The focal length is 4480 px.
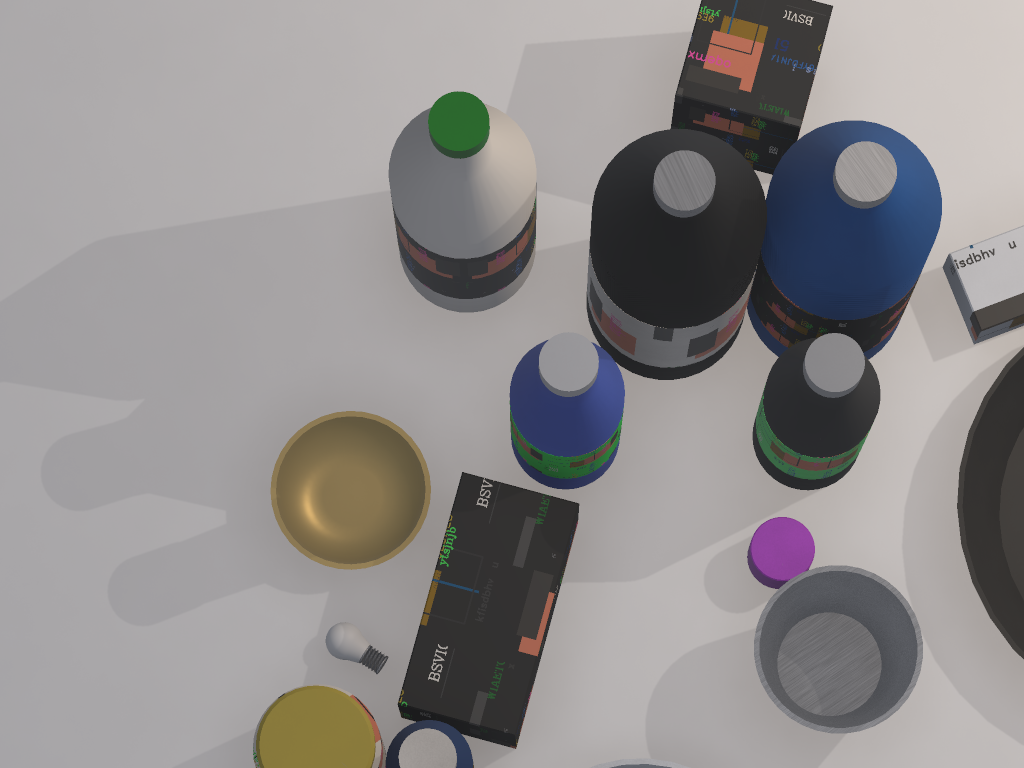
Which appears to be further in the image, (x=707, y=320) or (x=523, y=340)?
(x=523, y=340)

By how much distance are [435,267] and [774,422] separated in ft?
0.654

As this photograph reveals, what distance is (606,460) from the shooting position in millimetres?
2419

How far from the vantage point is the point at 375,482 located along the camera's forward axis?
2.457 metres

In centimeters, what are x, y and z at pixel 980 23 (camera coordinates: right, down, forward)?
(26.2, -20.1, 250.4)

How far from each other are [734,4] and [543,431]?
0.256m

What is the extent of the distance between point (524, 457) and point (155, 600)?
0.722 ft

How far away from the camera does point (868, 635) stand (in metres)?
2.441

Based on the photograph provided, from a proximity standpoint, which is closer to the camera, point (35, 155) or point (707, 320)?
point (707, 320)

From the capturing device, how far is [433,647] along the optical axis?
93.31 inches

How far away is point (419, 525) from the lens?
242.9cm

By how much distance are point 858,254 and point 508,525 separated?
0.904 feet

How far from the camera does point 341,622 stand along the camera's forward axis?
95.89 inches

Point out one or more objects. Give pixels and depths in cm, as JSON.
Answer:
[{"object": "cylinder", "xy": [780, 551], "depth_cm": 241.8}, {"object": "cup", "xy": [838, 649], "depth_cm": 244.0}]

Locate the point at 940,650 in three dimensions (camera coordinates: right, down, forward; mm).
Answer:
(234, 145, 2444)

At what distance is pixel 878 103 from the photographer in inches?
98.27

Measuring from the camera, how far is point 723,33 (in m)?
2.375
